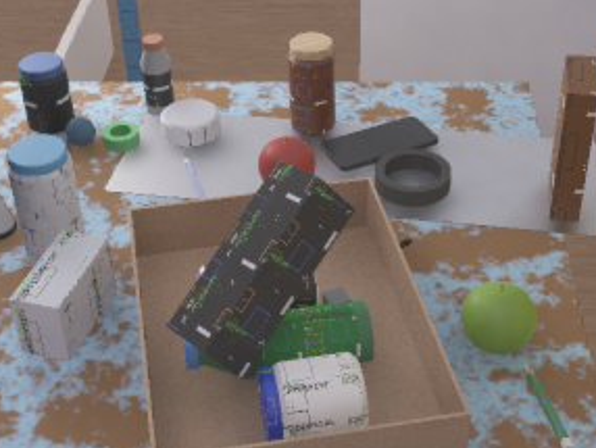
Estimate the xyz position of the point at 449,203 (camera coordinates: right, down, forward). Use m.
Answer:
(0.196, -0.027, 1.397)

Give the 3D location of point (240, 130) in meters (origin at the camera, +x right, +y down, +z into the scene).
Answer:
(-0.084, -0.137, 1.554)

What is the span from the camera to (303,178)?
106.5 cm

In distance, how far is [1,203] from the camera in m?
1.410

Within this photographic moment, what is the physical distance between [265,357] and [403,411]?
15.2 cm

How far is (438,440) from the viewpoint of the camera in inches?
40.19

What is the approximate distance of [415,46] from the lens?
2694 mm

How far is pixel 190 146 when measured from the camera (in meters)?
1.518

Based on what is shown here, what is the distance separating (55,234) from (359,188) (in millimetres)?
376

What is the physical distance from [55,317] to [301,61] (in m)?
0.529

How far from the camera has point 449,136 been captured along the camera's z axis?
60.00 inches

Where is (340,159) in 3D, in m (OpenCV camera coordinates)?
(0.058, -0.089, 1.471)

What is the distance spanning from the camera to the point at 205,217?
1.306 metres

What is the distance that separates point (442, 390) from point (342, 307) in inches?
5.40

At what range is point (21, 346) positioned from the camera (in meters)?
1.189

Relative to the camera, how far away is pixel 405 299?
3.936ft
